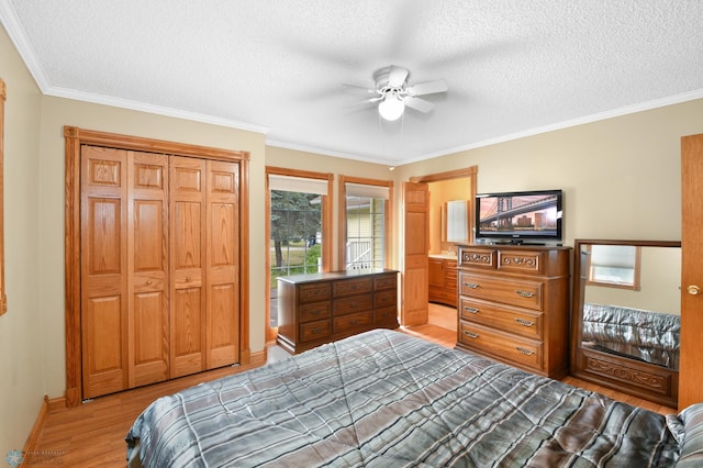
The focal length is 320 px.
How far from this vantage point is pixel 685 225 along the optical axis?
2.35 metres

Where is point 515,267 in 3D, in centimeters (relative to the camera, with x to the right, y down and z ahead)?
(165, 34, 326)

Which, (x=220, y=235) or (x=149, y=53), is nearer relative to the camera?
(x=149, y=53)

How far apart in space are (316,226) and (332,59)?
276 centimetres

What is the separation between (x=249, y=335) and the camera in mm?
3502

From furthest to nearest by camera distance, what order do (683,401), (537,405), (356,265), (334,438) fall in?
(356,265) > (683,401) > (537,405) > (334,438)

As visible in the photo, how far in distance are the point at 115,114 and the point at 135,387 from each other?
2.41 meters

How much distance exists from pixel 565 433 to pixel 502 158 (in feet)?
10.7

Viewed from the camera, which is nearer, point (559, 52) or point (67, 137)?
point (559, 52)

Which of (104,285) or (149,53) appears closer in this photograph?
(149,53)

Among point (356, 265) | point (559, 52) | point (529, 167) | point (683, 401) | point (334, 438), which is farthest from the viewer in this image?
point (356, 265)

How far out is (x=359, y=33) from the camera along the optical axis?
1.80 meters

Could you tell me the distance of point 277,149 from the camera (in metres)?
4.15

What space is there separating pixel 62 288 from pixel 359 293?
9.62 feet

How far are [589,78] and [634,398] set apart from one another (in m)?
2.67

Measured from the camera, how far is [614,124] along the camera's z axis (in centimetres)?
301

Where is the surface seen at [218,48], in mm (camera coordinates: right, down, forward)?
(-819, -1136, 1985)

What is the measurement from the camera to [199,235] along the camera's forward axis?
3.20 m

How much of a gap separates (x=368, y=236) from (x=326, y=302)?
5.51 feet

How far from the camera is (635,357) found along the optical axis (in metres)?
2.85

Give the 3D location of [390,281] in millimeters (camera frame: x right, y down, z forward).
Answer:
(542, 664, 4496)

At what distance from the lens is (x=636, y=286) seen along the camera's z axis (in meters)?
2.91

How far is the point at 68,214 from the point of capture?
8.55 ft
